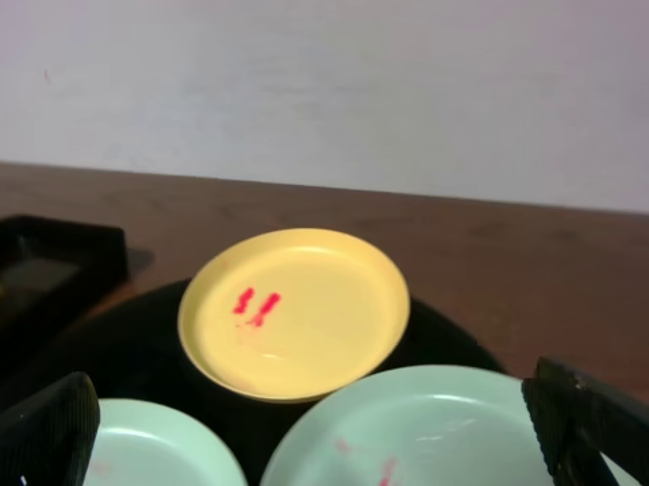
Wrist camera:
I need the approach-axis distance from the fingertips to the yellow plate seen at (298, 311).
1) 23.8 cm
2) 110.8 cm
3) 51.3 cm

1) 23.8 cm

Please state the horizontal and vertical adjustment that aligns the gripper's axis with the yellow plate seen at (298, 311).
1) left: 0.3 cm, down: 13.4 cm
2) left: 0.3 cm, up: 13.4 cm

1) left: 0.3 cm, down: 13.4 cm

